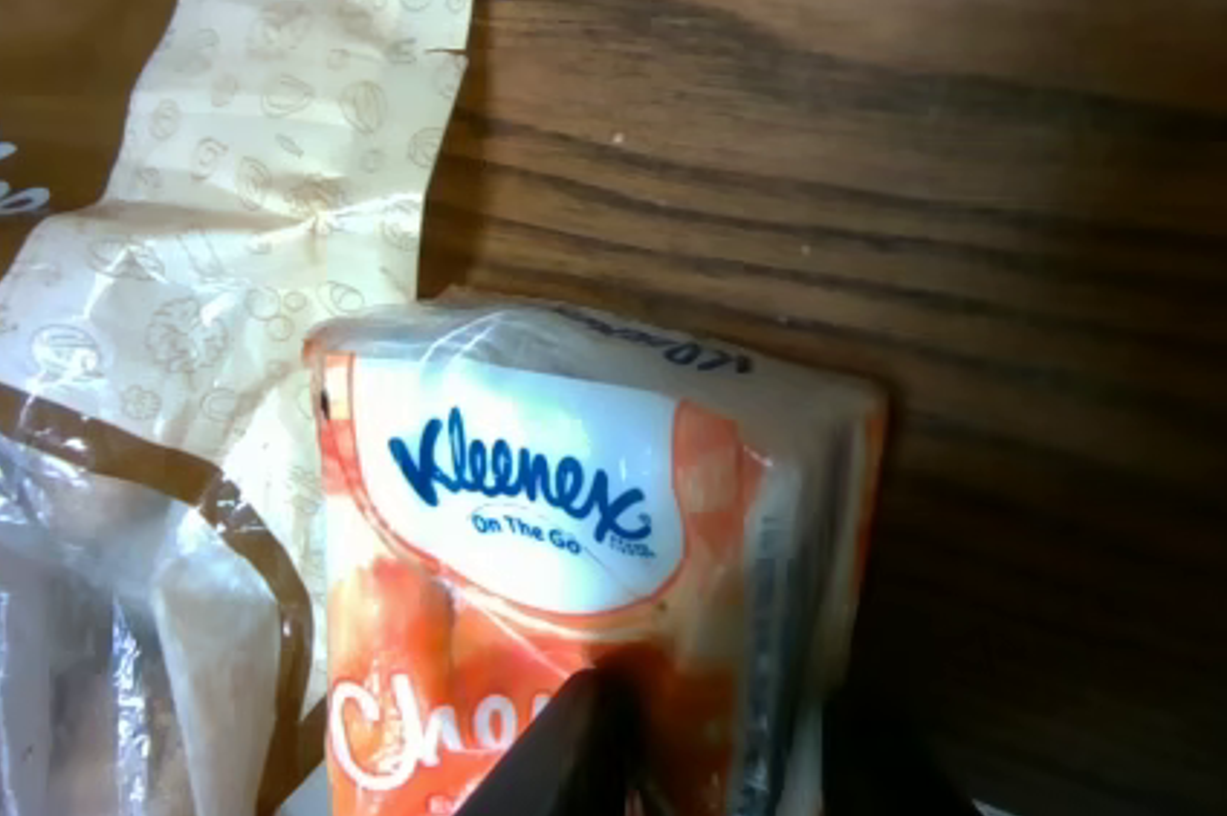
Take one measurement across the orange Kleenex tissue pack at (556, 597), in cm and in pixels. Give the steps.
True size ≈ 5.4 cm
Endpoints: (328, 597), (855, 597)
Size in pixels = 855 − 328 = 527 px
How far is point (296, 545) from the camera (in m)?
0.120
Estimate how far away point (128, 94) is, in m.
0.111
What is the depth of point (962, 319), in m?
0.084
